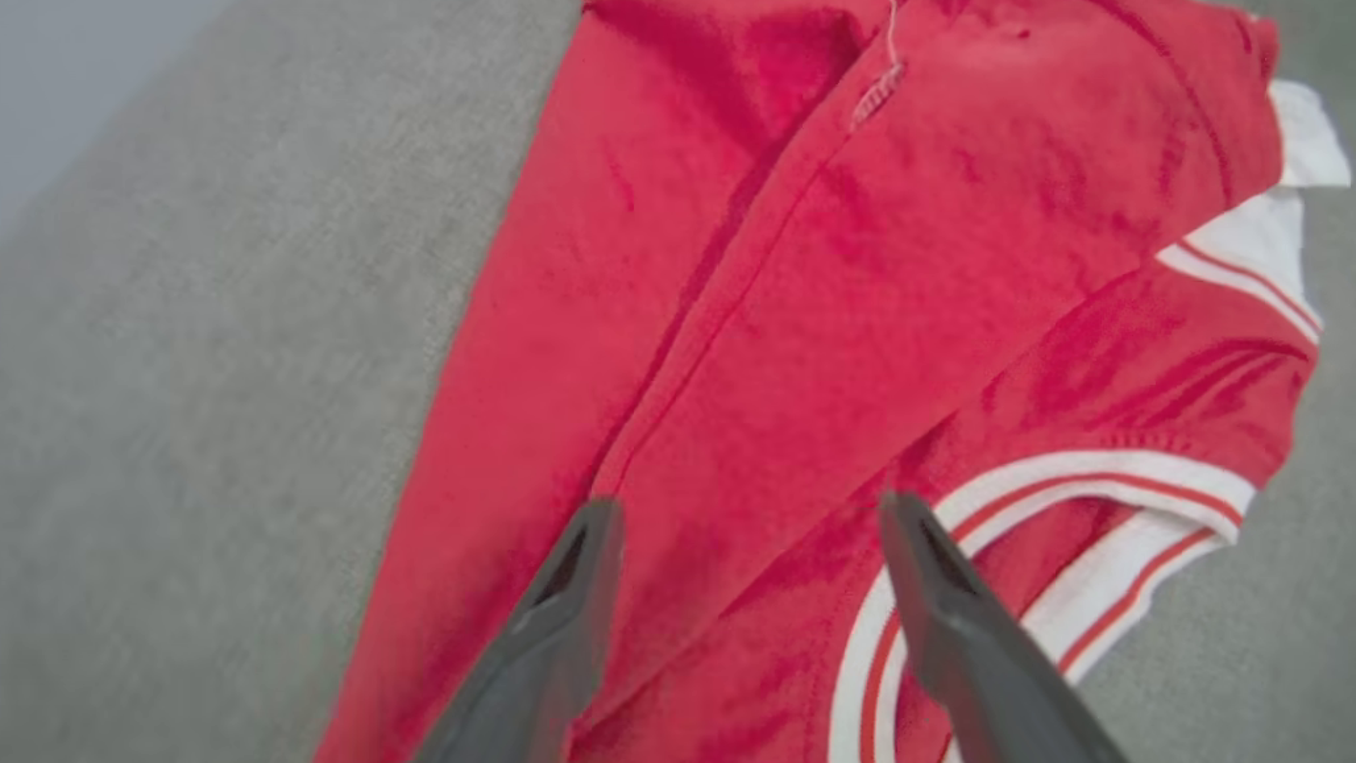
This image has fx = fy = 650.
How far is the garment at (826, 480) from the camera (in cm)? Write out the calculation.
Real size ≈ 21.8 cm
Endpoints: (454, 345), (1144, 596)
Size in the image = √((1144 − 454)² + (596 − 345)²) = 734 px
Depth = focal length × real size / size in the image = 650 × 21.8 / 734 = 19.3 cm
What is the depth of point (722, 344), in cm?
18.8
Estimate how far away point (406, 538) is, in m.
0.168
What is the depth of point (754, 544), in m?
0.174
